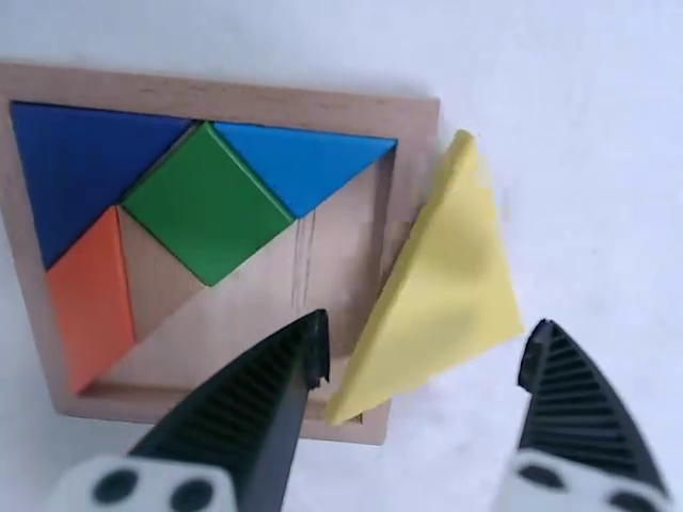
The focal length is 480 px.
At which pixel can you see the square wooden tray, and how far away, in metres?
(414,159), 0.131 metres

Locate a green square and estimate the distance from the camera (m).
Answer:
[203, 203], 0.135 m

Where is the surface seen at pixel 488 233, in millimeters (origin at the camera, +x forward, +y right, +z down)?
(143, 40, -7)

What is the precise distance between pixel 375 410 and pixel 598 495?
0.10 metres

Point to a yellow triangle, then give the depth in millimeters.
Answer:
[443, 288], 148 millimeters

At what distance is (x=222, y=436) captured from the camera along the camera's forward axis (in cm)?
8.6

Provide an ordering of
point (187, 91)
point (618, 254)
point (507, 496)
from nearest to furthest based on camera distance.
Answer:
1. point (507, 496)
2. point (187, 91)
3. point (618, 254)

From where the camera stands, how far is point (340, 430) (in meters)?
0.18

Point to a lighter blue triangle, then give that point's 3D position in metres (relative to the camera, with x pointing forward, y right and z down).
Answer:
(298, 159), at (0.130, -0.015, -0.026)

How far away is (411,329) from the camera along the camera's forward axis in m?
0.15

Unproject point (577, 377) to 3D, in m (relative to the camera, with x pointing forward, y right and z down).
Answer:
(0.100, 0.047, 0.025)

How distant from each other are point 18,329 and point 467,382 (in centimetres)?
15.8

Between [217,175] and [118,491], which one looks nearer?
[118,491]

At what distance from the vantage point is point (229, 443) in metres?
0.09

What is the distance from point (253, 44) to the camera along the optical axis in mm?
124

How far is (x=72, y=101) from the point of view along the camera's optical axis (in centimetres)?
12.5

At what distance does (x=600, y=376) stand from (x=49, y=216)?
148mm

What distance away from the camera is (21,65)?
0.12 m

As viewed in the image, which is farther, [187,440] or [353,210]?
[353,210]

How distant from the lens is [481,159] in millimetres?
134

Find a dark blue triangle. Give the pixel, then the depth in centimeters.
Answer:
[76, 159], 13.1 centimeters

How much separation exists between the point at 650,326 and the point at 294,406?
120 millimetres
